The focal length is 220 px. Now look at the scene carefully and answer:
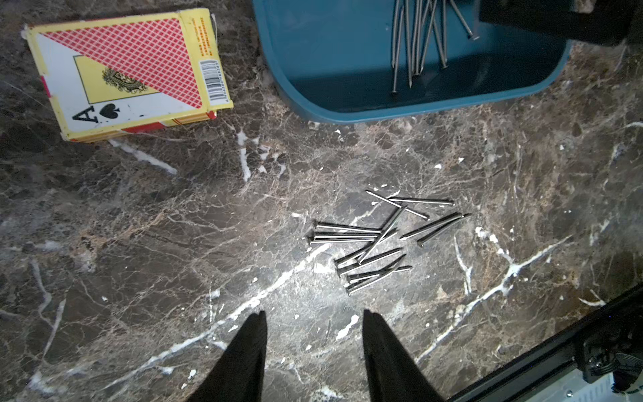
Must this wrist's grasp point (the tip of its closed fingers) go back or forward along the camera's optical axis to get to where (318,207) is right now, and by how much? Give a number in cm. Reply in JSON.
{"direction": "forward", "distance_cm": 11.5}

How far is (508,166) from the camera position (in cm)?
25.8

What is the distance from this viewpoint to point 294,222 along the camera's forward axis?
206 millimetres

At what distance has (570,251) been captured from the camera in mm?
294

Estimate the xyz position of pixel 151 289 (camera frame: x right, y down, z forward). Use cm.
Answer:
(-13.3, 7.1, 18.3)

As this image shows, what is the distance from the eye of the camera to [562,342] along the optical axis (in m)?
0.304

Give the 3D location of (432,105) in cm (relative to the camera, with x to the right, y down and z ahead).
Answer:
(7.9, -5.7, 15.2)

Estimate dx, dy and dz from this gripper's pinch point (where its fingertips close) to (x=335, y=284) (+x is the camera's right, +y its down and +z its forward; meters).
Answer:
(0.019, 0.031, 0.126)

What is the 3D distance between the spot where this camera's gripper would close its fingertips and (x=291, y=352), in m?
0.154

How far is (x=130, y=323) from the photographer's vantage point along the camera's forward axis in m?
0.182

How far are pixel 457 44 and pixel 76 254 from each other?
37.2 cm

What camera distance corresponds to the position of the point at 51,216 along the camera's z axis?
16.4 cm

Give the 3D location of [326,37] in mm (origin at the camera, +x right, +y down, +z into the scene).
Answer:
(9, -128, 195)

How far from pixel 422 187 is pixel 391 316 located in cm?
13.2

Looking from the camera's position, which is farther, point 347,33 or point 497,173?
point 497,173

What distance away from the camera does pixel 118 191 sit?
0.564 ft

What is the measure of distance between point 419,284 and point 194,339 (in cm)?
22.4

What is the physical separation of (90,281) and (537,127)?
0.461 metres

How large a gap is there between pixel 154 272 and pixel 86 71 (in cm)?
14.0

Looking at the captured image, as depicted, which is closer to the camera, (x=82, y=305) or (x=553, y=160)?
(x=82, y=305)

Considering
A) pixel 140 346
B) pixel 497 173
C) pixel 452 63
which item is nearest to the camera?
pixel 140 346

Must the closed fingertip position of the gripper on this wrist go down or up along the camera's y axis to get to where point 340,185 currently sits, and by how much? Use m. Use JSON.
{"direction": "up", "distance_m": 0.060}

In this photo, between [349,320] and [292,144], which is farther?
[349,320]

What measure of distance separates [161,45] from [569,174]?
447 mm

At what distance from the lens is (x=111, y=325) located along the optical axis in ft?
0.587

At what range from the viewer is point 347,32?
0.199 metres

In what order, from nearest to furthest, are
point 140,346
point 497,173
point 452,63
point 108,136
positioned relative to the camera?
point 108,136, point 140,346, point 452,63, point 497,173
